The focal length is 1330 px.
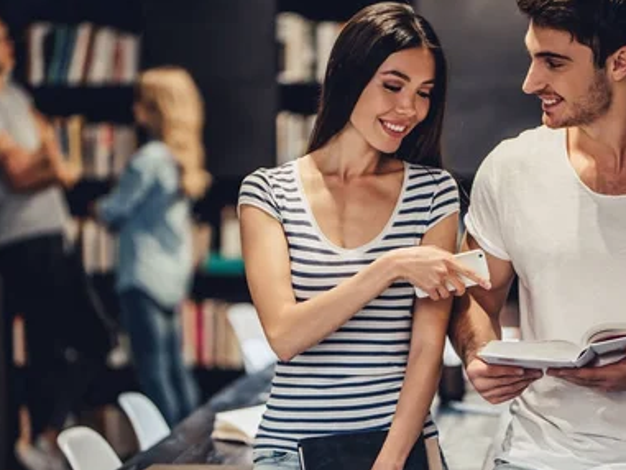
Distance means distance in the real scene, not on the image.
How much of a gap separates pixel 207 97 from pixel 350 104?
3.61 m

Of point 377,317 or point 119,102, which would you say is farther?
point 119,102

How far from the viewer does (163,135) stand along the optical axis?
5.69 meters

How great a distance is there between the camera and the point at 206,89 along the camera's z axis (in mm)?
5952

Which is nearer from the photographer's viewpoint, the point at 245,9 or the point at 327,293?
the point at 327,293

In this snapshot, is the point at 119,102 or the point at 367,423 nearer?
the point at 367,423

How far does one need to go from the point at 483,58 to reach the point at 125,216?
1.73 meters

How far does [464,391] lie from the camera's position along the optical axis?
11.8 feet

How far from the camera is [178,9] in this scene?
5.98 metres

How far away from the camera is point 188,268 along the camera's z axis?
566cm

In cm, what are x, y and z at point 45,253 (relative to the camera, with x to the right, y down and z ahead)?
(-116, 8, 581)

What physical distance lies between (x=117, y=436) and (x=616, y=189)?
4249 millimetres

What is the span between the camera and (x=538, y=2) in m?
2.29

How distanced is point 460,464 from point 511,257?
24.1 inches

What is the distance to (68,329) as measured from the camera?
5.90 metres

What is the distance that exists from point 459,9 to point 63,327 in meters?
2.25

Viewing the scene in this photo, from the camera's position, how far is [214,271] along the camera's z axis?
19.8 ft

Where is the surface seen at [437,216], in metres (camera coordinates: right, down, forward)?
(0.22, -0.03, 2.35)

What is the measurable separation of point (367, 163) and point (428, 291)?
1.17 feet

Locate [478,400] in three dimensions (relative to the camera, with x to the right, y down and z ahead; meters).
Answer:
(0.45, 0.45, 3.62)

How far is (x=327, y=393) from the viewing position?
7.43 feet
